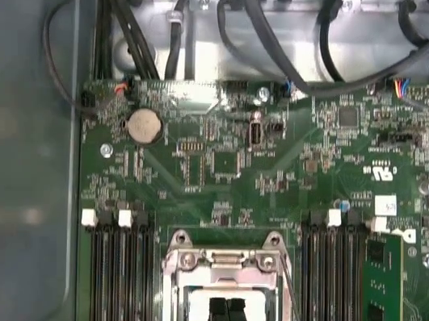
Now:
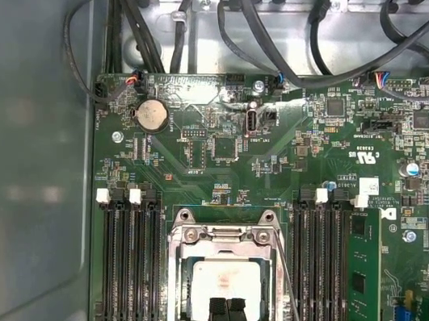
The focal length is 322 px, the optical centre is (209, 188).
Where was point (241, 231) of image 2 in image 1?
[244, 256]
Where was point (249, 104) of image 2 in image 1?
[252, 114]
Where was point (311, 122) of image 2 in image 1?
[321, 134]
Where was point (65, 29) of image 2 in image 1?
[44, 31]
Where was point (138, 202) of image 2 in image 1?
[128, 225]
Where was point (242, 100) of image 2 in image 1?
[245, 109]
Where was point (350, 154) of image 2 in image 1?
[364, 170]
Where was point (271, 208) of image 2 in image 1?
[277, 230]
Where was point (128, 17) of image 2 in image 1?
[119, 17]
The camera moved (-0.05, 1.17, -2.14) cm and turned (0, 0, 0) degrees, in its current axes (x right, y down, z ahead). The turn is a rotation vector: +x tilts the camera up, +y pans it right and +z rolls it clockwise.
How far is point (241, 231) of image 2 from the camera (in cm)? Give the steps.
Match in image 1: (244, 256)
Lens distortion: small
Corrected for the turn = (244, 256) rotated by (0, 0, 0) degrees = (244, 256)
Shift in y = 256 - 231 = 25 px
Pixels from centre = 256 - 188 = 68 px
Depth = (focal length * move down - pixels from centre * move ahead) / shift = (322 * 1.17 - 68 * (-2.14)) / 25 = (376.74 - (-145.52)) / 25 = 522.26 / 25 = 20.9 cm
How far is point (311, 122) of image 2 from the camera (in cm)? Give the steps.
Match in image 1: (321, 134)
Lens distortion: small
Corrected for the turn = (321, 134) rotated by (0, 0, 0) degrees = (321, 134)
Shift in y = 134 - 122 = 12 px
Pixels from centre = 134 - 188 = -54 px
Depth = (focal length * move down - pixels from centre * move ahead) / shift = (322 * 1.17 - (-54) * (-2.14)) / 12 = (376.74 - 115.56) / 12 = 261.18 / 12 = 21.8 cm
